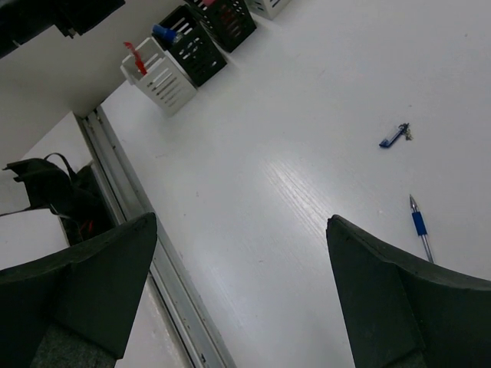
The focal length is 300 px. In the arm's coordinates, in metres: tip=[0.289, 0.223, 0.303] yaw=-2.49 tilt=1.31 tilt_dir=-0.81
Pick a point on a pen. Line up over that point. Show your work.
Pen: at (416, 215)
Where the gripper would land: (329, 278)
Gap right in the picture ≈ 0.116 m
Gap up in the picture ≈ 0.071 m
Picture right, in the arm's axes = (cos(yaw), sin(yaw)) = (cos(-2.49), sin(-2.49)) = (-0.795, -0.606)
Picture up, in the arm's axes = (-sin(yaw), cos(yaw)) = (0.606, -0.795)
Move = gap right × picture right + gap up × picture up = 0.116 × (-0.795, -0.606) + 0.071 × (0.606, -0.795) = (-0.049, -0.127) m
New position = tip + move = (0.289, 0.223) + (-0.049, -0.127) = (0.240, 0.096) m
Length of the move = √((-0.049)² + (-0.127)²) = 0.136 m
Lined up already (within 0.02 m)? 0.136 ≥ 0.02, so no
